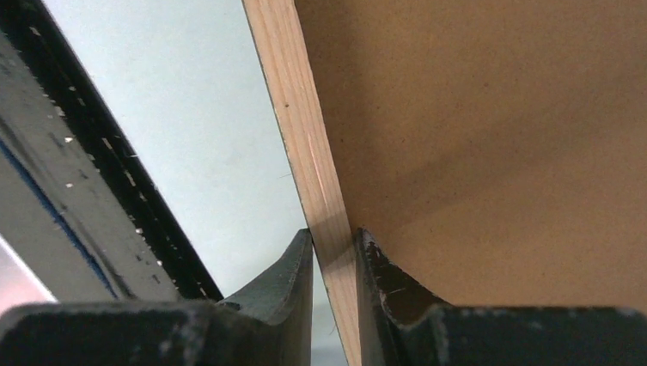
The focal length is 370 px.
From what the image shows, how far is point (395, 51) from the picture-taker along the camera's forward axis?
8.36 inches

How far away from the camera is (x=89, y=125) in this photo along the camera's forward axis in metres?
0.286

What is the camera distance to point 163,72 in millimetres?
251

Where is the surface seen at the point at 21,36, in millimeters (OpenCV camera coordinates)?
(-204, -99, 258)

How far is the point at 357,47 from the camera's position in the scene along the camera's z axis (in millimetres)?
211

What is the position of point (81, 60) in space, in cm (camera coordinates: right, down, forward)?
(-16.3, -8.2, 25.5)

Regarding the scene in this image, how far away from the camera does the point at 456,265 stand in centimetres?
26.3

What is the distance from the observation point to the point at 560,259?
261 millimetres

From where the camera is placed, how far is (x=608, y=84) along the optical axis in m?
0.214

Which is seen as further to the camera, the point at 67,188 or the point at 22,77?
the point at 67,188

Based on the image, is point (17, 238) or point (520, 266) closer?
point (520, 266)

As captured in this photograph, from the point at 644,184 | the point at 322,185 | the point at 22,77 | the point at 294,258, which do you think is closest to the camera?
the point at 294,258

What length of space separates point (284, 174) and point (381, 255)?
0.551 ft

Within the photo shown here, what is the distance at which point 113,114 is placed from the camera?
268mm

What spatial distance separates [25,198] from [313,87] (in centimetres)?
30.1

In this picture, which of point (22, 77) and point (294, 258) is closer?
point (294, 258)

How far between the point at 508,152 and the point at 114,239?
308mm

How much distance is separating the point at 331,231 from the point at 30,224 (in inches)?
11.88

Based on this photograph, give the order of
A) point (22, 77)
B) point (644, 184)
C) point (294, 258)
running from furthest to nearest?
point (22, 77)
point (644, 184)
point (294, 258)

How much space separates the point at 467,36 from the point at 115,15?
0.712 ft

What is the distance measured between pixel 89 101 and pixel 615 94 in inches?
13.93

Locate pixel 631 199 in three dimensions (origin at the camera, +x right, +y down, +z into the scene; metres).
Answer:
(0.210, 0.011, 0.241)

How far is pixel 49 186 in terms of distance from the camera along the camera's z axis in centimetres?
29.7
